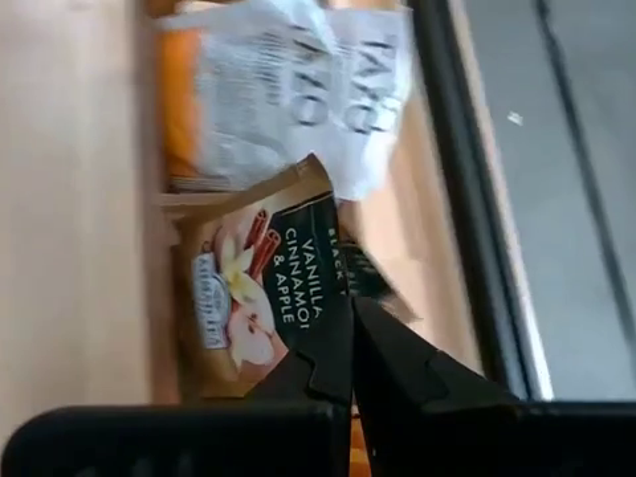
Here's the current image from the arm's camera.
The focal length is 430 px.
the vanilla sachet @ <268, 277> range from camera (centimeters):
13
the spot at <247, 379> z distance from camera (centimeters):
14
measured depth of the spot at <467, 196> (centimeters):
24
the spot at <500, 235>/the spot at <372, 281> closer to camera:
spot at <372, 281>
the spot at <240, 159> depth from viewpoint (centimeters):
15
